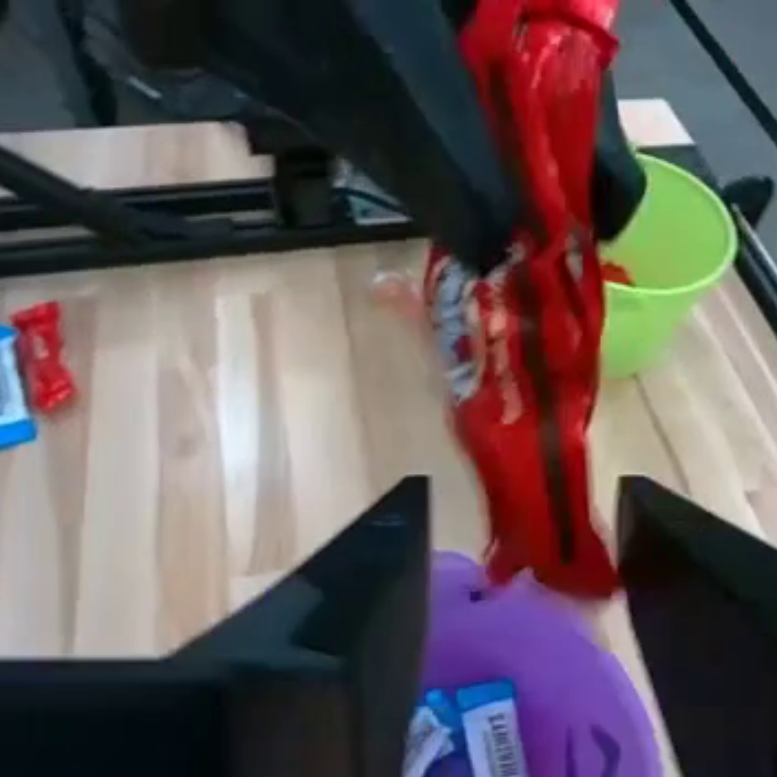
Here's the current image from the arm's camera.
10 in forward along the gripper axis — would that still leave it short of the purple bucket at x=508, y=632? No
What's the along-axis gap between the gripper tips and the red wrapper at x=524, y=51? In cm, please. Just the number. 0.5
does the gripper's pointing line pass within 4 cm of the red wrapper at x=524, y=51 No
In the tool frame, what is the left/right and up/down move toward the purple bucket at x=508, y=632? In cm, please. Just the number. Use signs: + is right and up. (0.6, -17.6)
